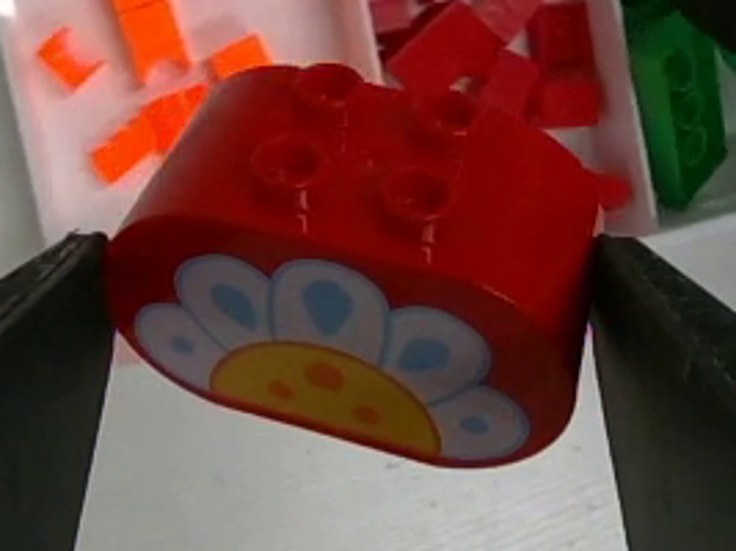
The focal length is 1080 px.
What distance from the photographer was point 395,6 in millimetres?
329

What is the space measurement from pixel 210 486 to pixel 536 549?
117mm

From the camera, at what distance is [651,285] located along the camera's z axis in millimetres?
120

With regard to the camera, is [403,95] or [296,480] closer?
[403,95]

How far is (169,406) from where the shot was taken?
0.353m

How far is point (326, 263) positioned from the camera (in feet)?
0.413

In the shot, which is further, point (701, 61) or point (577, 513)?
point (577, 513)

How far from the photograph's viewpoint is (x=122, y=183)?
335 mm

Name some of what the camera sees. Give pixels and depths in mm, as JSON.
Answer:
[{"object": "red rounded brick", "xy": [359, 188], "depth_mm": 129}]

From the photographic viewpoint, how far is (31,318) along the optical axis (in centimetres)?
11.6

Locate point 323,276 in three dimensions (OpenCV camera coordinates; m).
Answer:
(-0.005, 0.000, 0.128)

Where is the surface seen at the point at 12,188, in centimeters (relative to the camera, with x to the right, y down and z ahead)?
(-10.9, -2.7, 33.2)

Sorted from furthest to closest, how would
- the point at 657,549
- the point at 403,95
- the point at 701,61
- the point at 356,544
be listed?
1. the point at 356,544
2. the point at 701,61
3. the point at 403,95
4. the point at 657,549

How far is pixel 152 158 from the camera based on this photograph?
0.335 meters

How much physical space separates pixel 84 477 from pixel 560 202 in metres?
0.068

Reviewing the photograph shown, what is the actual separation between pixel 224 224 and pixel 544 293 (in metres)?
0.038

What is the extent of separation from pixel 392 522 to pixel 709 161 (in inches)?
6.41

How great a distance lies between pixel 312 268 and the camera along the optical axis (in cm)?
12.7
